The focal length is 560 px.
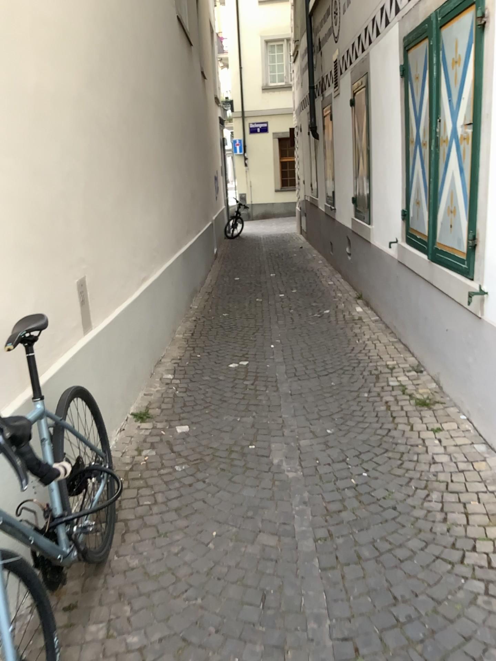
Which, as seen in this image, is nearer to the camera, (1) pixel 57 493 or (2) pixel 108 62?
(1) pixel 57 493

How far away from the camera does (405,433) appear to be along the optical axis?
3.17 m

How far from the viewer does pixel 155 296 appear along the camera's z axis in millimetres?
4527

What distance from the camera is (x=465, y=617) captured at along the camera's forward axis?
6.16ft

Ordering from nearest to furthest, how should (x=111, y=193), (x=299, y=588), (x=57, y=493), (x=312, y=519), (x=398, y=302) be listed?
(x=57, y=493) < (x=299, y=588) < (x=312, y=519) < (x=111, y=193) < (x=398, y=302)

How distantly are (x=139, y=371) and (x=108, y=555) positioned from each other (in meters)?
1.92

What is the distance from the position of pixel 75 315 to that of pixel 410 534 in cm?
188

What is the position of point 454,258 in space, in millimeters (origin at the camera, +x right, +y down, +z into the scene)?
(1244, -426, 3363)

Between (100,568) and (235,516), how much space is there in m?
0.64

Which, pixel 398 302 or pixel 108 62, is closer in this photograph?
pixel 108 62

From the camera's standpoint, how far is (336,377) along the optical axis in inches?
165

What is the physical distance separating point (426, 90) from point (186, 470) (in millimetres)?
2811

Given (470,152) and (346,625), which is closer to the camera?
(346,625)

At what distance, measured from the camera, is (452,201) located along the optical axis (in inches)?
130

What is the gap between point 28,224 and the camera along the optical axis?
232 cm

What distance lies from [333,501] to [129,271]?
215 cm

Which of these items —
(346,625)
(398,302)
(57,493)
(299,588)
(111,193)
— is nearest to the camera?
(57,493)

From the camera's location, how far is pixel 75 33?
2947 millimetres

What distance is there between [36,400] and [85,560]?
1.94 feet

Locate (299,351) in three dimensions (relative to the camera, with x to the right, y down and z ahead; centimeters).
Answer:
(44, 20, 484)

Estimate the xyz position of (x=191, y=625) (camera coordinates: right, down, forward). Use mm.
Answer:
(-198, 1017, 1908)

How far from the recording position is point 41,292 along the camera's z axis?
7.93 feet

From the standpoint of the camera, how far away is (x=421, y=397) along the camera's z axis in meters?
3.61
